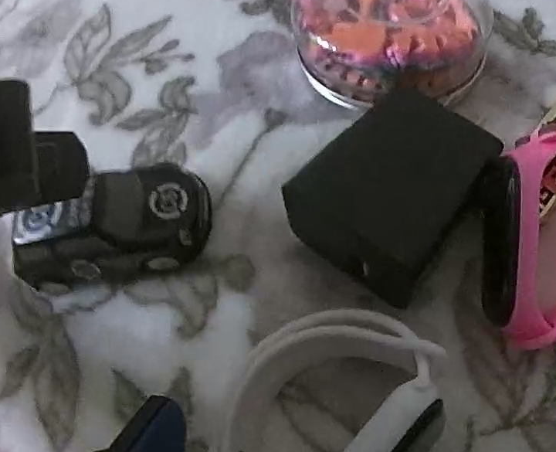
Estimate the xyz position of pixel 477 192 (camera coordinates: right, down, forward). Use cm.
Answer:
(5.3, -0.9, 11.9)

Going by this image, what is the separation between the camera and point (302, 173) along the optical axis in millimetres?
121

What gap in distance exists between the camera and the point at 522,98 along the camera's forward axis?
0.152m

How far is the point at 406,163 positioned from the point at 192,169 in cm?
7.7

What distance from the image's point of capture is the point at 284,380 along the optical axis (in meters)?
0.127

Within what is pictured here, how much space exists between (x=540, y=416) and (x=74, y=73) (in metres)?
0.227

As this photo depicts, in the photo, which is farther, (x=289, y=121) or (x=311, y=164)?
(x=289, y=121)

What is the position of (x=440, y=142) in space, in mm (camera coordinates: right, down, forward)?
(43, -23, 121)

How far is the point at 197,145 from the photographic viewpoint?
6.58 inches

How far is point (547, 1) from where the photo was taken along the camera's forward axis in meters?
0.172

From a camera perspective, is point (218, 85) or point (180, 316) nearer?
point (180, 316)

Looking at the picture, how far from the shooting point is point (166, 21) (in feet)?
0.664

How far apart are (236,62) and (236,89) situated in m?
0.014

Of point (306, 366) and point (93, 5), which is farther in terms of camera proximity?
point (93, 5)

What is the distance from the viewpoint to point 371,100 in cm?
14.7

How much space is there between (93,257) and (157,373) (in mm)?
40

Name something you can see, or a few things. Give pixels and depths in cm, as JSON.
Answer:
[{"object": "white smartwatch", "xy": [337, 427], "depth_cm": 12.0}, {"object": "black box", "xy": [391, 197], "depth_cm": 11.5}]

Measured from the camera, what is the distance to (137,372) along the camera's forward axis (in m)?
0.137
